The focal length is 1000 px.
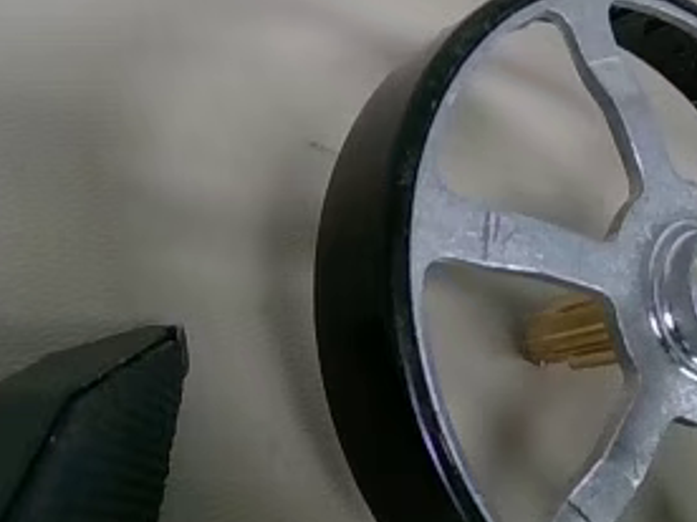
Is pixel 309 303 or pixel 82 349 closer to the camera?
pixel 82 349

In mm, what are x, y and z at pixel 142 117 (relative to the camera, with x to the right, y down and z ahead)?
(-24, -17, 120)

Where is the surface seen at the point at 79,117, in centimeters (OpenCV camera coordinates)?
(-3.1, -1.7, 11.7)

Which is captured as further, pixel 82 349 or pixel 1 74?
pixel 1 74

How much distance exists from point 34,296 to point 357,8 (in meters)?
0.069

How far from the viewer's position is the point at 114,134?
117mm

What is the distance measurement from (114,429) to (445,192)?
0.126 ft

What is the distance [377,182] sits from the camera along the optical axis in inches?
3.75

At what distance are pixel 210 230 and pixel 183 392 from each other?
21mm

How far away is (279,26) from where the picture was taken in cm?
13.8

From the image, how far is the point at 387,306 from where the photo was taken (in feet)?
0.298

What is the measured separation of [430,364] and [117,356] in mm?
28

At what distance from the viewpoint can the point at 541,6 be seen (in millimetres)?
110

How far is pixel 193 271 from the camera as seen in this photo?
113mm

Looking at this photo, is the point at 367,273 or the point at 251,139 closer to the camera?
the point at 367,273

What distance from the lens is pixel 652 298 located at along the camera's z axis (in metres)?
0.106

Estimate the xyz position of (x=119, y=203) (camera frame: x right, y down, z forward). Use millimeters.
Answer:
(-26, -6, 113)

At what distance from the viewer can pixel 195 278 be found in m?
0.113

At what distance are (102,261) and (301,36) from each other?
0.048 metres

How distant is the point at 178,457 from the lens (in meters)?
0.102
